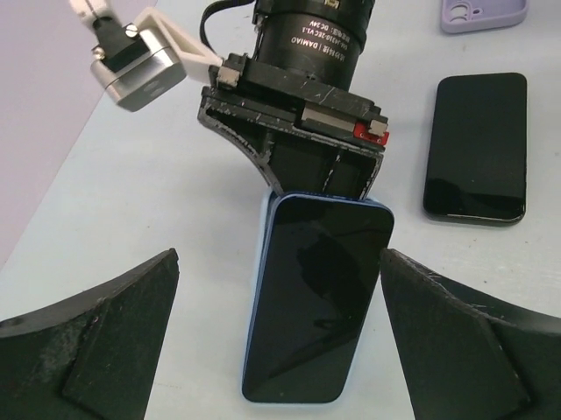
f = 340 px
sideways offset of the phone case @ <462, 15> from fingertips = 19 cm right
